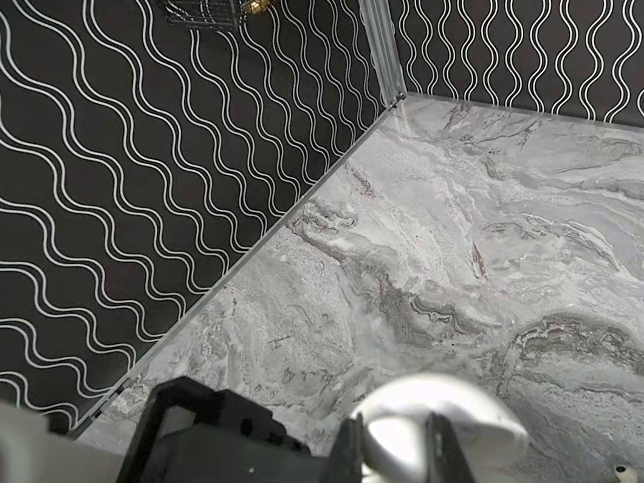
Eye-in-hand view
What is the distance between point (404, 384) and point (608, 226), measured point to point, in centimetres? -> roughly 45.6 centimetres
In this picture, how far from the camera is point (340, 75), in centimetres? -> 71.9 centimetres.
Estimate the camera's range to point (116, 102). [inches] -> That's 19.5 inches.
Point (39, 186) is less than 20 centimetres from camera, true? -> No.
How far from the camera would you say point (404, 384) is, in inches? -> That's 4.2 inches.
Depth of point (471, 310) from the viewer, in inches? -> Looks like 17.0 inches.
